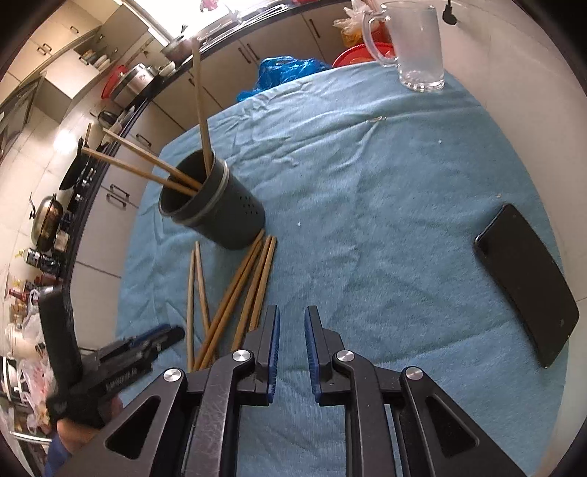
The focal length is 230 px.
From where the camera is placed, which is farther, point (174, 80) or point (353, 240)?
point (174, 80)

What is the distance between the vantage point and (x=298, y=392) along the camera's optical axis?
0.604 feet

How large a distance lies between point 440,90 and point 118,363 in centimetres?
52.0

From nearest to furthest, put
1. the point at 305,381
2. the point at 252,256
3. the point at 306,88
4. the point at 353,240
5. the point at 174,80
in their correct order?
the point at 305,381, the point at 353,240, the point at 252,256, the point at 306,88, the point at 174,80

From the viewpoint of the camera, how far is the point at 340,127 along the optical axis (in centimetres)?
26.8

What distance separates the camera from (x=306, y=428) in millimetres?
167

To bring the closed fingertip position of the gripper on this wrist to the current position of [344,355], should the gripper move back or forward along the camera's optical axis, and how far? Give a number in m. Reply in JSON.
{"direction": "back", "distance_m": 0.051}

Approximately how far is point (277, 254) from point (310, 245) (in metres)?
0.038

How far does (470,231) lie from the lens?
0.165m

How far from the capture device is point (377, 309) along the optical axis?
7.25 inches

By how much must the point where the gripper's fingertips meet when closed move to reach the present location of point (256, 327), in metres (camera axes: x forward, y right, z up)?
(0.093, -0.035, -0.039)

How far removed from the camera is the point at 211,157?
0.190 m

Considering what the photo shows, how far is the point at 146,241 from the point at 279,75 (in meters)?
0.662

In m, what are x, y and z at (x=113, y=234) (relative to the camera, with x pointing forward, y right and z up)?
(0.839, -0.847, 0.092)

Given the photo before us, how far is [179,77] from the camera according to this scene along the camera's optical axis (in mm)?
939

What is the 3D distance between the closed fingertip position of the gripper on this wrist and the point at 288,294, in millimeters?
95

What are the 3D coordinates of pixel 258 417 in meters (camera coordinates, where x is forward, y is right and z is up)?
(0.188, -0.033, -0.170)

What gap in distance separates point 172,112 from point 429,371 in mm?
1769

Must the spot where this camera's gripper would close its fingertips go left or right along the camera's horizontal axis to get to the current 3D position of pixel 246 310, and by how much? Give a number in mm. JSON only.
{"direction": "left", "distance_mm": 46}

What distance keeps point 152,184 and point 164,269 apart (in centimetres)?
26.7

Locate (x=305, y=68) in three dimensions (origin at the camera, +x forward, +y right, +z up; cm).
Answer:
(46.1, 4.3, 50.6)

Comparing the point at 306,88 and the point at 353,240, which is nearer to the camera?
the point at 353,240

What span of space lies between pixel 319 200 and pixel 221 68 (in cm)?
131.7

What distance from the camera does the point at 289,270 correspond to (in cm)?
23.2

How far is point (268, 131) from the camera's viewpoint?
0.328 metres

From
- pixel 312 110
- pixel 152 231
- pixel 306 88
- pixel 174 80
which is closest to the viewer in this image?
pixel 312 110

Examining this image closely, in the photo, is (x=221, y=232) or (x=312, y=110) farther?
(x=312, y=110)
